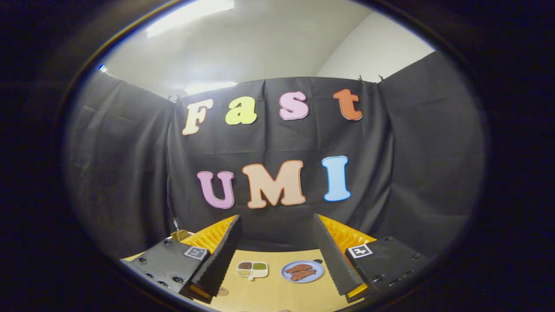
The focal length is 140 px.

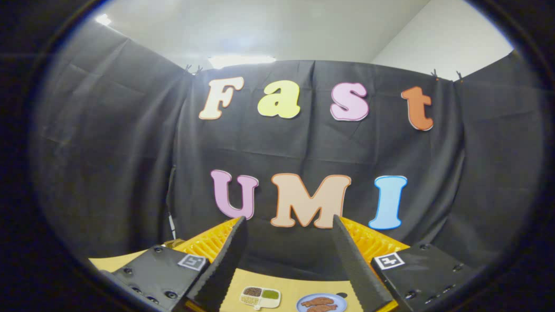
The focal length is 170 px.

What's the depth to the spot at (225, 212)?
88.7 cm
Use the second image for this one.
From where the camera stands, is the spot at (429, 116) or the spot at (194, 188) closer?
the spot at (429, 116)
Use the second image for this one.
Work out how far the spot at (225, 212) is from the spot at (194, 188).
26.7 cm
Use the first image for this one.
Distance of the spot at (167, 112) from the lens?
92.2 cm
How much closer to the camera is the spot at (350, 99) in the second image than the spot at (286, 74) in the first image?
141.4 cm
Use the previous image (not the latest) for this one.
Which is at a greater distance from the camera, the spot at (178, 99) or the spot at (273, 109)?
the spot at (178, 99)
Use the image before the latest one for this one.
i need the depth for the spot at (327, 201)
76.4 cm
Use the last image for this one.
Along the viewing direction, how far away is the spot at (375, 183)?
65.6 cm
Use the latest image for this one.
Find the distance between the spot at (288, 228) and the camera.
75.6 cm
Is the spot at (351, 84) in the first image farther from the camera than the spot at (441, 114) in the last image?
yep
